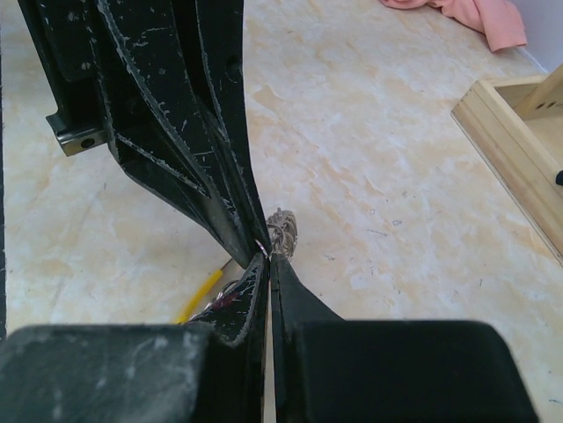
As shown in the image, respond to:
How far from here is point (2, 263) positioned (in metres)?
0.23

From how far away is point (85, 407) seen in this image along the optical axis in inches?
1.14

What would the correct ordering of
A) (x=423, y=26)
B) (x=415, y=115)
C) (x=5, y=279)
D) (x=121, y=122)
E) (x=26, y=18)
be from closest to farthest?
(x=26, y=18) < (x=121, y=122) < (x=5, y=279) < (x=415, y=115) < (x=423, y=26)

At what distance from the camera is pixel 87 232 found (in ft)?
0.85

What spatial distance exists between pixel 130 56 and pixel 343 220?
0.24 metres

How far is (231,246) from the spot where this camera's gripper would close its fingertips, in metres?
0.02

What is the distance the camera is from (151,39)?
0.338 feet

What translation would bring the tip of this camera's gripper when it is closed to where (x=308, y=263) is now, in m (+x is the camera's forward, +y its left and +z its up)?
(0.134, -0.026, -0.020)

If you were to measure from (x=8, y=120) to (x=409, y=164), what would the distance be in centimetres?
38.0

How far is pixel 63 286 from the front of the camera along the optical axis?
23.5cm

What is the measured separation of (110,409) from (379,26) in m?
0.58

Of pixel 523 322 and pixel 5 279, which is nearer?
pixel 5 279

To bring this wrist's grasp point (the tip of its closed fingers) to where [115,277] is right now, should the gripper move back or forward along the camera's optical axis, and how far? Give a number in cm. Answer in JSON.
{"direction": "forward", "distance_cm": 9.7}

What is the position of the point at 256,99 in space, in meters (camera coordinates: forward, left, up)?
(0.369, 0.027, 0.123)

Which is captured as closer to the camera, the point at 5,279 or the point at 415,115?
the point at 5,279

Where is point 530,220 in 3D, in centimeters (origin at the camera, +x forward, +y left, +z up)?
(35.9, -26.3, -0.7)

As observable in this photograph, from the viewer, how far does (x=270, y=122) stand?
355 millimetres

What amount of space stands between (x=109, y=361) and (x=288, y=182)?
0.961ft

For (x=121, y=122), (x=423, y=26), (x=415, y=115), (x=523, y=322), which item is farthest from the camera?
(x=423, y=26)

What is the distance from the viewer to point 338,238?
0.30m

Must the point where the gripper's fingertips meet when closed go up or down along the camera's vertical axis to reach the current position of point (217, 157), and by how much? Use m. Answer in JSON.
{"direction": "up", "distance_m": 0.042}

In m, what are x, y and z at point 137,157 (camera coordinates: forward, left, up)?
(0.163, 0.068, 0.027)

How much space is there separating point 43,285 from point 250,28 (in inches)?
14.44

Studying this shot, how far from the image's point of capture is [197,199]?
0.15 meters

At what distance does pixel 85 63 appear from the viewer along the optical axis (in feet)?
0.38

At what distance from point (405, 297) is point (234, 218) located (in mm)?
203

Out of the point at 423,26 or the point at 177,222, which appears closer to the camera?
the point at 177,222
